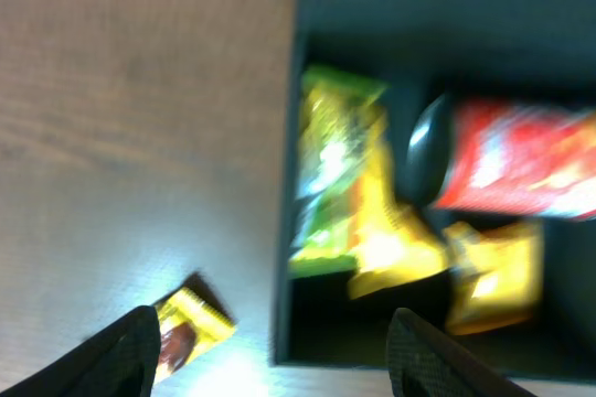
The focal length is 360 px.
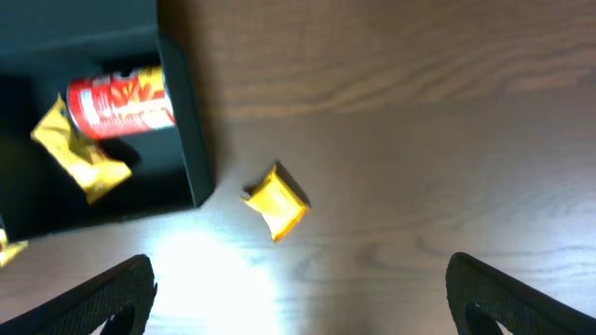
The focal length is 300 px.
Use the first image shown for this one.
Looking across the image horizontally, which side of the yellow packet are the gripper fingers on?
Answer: right
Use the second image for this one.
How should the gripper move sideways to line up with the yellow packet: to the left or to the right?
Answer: left
